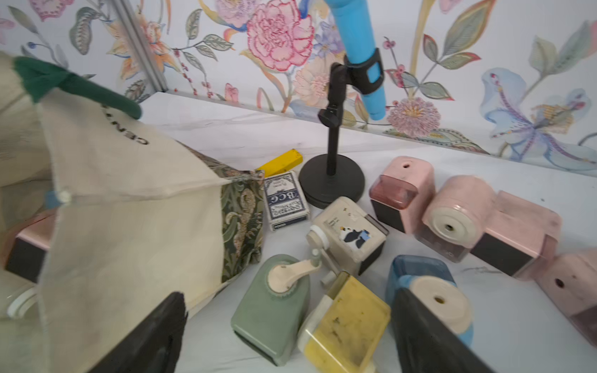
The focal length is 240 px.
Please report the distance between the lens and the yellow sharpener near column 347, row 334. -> 23.0 cm
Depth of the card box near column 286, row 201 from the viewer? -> 37.2 cm
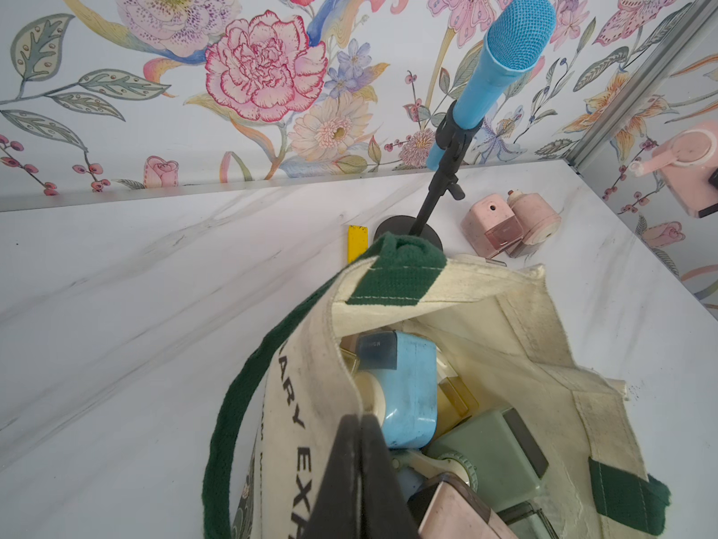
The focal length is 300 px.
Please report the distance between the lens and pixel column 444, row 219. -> 52.6 cm
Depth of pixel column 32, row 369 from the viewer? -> 30.3 cm
